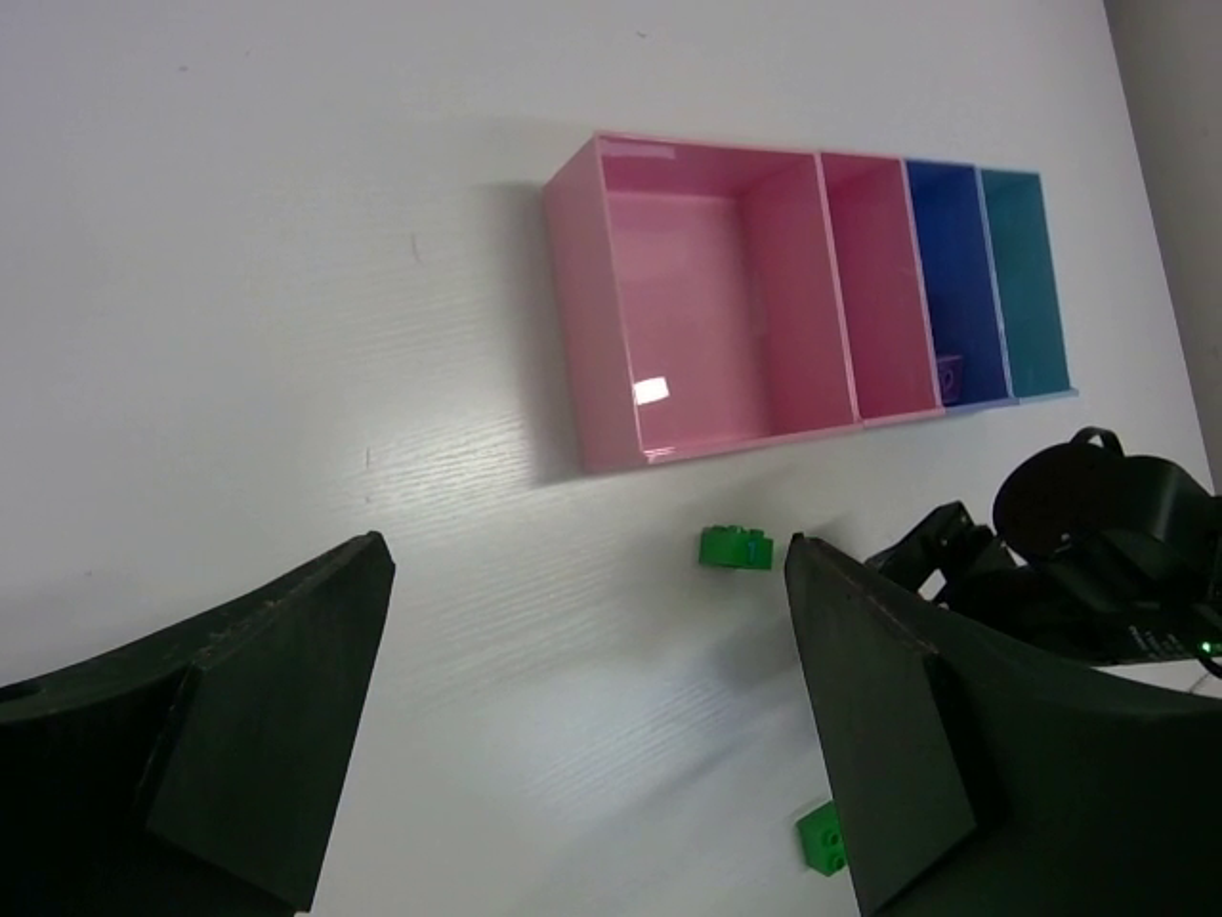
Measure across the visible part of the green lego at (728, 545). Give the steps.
Real size ≈ 4.3 cm
Opposite edges: (699, 544), (772, 549)
Size in the image = sqrt((772 - 699)^2 + (549 - 544)^2) = 73 px
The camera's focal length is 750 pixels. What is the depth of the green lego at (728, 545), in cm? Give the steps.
Distance from the camera = focal length * real size / size in the image = 750 * 4.3 / 73 = 44.2 cm
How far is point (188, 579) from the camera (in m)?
0.331
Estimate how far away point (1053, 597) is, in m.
0.364
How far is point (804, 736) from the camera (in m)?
0.490
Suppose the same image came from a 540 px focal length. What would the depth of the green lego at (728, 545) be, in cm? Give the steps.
Distance from the camera = focal length * real size / size in the image = 540 * 4.3 / 73 = 31.8 cm
